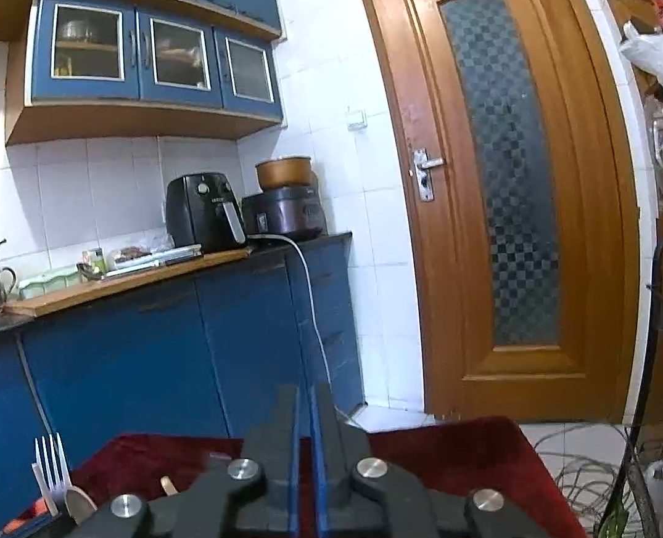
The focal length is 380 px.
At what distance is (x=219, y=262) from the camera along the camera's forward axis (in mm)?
934

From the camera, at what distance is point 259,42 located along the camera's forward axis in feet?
4.799

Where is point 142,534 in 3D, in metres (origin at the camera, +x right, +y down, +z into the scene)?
(-0.035, 0.050, 0.052)

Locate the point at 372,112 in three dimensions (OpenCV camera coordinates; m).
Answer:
(0.170, -0.618, 1.399)

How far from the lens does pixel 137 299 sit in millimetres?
758

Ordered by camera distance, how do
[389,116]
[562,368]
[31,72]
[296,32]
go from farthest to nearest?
[296,32], [389,116], [562,368], [31,72]

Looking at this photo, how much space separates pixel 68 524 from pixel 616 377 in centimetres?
152.8

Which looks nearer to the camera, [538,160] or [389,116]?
[538,160]

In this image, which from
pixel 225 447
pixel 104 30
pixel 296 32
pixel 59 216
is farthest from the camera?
pixel 296 32

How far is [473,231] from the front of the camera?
123.1 centimetres

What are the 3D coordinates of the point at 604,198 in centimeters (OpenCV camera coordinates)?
(91.8, -25.5, 101.2)

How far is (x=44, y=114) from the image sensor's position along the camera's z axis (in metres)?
0.771

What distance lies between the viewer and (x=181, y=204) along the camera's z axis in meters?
1.173

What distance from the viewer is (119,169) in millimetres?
1218

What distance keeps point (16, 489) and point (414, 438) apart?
74.6cm

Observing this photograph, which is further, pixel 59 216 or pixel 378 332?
pixel 378 332

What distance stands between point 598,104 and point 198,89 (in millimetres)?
1382

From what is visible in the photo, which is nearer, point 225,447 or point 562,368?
point 225,447

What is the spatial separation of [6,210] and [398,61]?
1.414 metres

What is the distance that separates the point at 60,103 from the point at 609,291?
70.12 inches

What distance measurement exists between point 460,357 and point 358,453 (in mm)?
1365

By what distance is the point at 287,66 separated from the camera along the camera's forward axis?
1.535 m

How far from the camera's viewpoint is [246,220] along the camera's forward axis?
4.750ft
